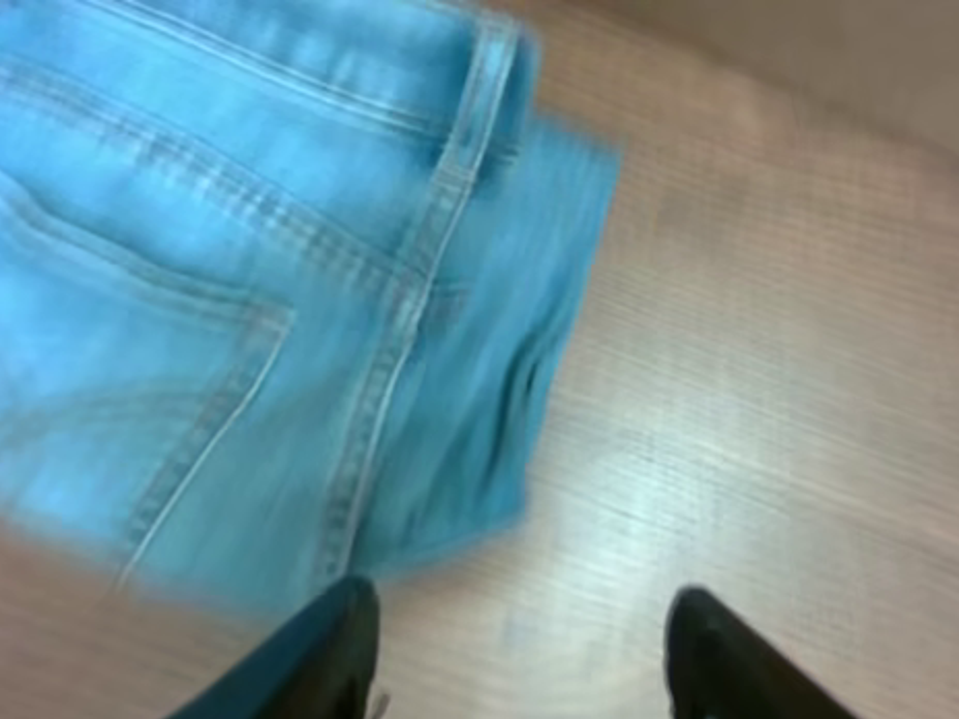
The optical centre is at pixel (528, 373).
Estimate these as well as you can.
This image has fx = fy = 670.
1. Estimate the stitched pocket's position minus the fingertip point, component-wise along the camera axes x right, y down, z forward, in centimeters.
(-18.3, -3.8, 17.0)
